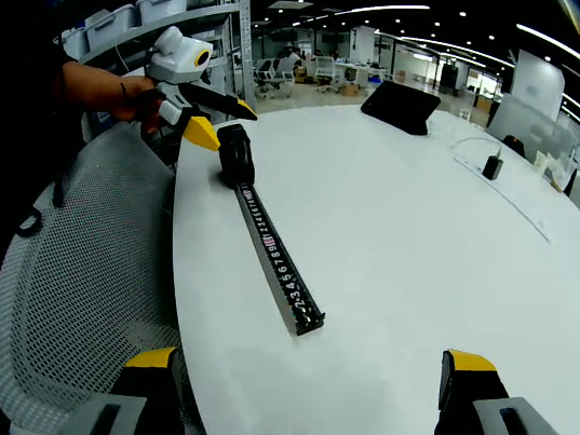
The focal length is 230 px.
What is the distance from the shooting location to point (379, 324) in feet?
0.556

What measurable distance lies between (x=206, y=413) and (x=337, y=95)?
4.452m

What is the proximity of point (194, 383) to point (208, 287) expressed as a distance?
9.5 centimetres

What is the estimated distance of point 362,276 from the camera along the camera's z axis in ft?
0.678

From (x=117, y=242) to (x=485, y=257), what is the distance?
0.444 m

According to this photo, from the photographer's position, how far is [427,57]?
3748mm

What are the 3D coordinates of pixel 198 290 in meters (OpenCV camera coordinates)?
(-0.093, 0.071, 0.206)

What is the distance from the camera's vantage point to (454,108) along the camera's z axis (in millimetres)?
3564

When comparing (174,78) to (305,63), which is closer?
(174,78)

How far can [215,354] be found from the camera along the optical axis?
0.520 ft

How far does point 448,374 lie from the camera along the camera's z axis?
66 millimetres

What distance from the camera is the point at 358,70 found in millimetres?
3767

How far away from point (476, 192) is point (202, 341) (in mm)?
457

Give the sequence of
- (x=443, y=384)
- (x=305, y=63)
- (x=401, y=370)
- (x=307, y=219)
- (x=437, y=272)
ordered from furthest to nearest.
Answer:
(x=305, y=63) → (x=307, y=219) → (x=437, y=272) → (x=401, y=370) → (x=443, y=384)

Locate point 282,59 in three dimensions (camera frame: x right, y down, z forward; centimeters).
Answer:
(-25.2, -349.9, 419.2)

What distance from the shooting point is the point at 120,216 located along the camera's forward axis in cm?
23.4

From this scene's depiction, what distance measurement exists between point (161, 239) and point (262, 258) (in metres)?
0.172

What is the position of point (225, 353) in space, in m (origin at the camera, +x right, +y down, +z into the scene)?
(-0.056, 0.110, 0.159)

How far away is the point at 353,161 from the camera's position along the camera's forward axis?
371mm

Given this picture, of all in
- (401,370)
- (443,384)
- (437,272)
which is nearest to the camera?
(443,384)

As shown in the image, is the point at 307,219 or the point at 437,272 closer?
the point at 437,272

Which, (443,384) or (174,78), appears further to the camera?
(174,78)

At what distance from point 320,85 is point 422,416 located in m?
4.875
